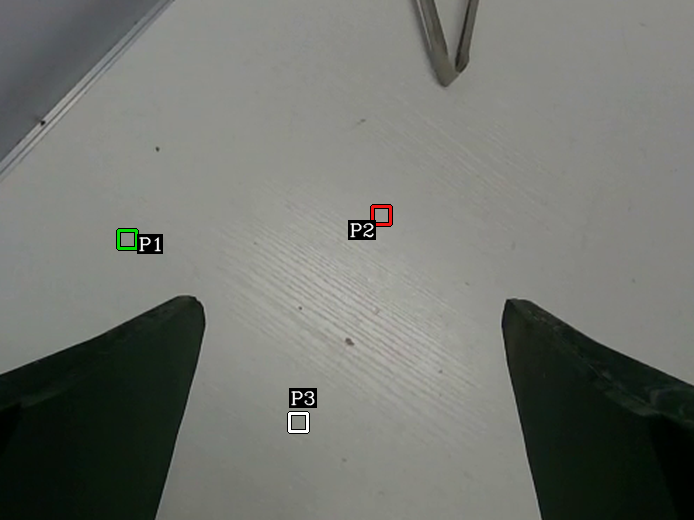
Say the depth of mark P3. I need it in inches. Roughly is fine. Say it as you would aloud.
fifteen inches
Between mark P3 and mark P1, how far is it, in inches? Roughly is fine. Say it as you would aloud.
seven inches
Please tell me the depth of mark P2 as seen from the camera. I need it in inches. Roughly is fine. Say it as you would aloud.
sixteen inches
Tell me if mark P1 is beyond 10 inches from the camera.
yep
